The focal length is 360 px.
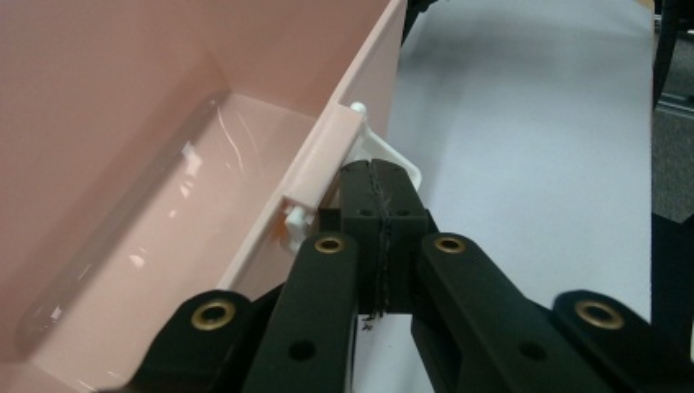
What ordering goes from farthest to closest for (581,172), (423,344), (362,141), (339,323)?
(581,172), (362,141), (423,344), (339,323)

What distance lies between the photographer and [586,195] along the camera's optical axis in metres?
0.23

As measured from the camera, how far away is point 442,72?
28.4cm

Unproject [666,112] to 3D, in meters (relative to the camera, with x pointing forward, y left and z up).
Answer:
(1.110, -1.007, 0.267)

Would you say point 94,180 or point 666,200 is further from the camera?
point 666,200

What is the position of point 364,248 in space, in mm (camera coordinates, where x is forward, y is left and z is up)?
(81, -4, -12)

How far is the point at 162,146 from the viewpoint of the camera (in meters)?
0.25

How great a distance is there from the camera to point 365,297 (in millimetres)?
83

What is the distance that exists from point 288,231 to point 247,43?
18.6cm

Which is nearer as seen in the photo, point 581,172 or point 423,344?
point 423,344

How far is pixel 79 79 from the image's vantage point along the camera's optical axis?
0.19 metres

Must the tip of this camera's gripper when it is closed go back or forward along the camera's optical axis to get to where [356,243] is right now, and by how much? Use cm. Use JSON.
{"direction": "back", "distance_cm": 3.3}

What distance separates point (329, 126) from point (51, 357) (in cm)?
20.4

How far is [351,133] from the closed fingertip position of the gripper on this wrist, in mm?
21

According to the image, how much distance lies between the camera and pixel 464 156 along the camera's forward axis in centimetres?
24.5

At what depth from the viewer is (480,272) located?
68mm

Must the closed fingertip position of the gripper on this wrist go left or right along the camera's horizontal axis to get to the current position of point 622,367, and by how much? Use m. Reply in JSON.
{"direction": "right", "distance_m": 0.034}

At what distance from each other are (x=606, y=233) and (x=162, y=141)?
297mm

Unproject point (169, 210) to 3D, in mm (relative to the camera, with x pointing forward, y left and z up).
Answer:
(226, 114, -9)

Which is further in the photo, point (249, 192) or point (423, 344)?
point (249, 192)

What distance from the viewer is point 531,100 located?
269mm

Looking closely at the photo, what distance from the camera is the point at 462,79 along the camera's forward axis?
11.04 inches

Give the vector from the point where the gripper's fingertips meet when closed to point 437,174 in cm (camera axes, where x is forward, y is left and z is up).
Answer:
(13.0, -5.6, 1.0)

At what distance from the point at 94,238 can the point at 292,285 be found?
21.2 cm

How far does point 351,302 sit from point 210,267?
17.1 cm

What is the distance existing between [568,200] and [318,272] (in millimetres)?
219

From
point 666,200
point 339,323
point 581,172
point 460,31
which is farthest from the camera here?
point 666,200
